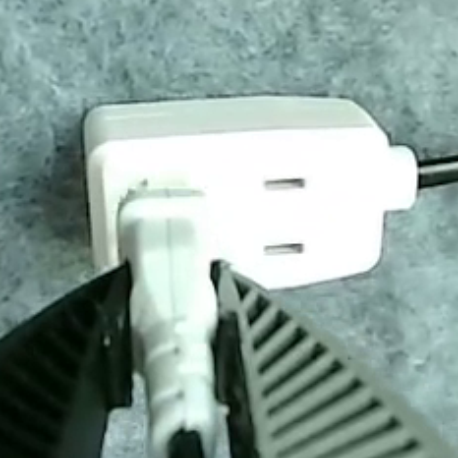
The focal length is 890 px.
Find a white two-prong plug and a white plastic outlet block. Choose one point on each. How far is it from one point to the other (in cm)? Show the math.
White two-prong plug: pixel (168, 337), depth ~ 12.0 cm
White plastic outlet block: pixel (240, 170), depth ~ 13.8 cm
Difference in the image plane ~ 2.5 cm
Depth difference = 13.8 - 12.0 = 1.8 cm
Straight-line distance = sqrt(difference in the image plane**2 + depth difference**2) = sqrt(2.5**2 + 1.8**2) = 3.1 cm
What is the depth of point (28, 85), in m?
0.146
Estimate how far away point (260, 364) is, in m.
0.107
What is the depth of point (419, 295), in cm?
17.8
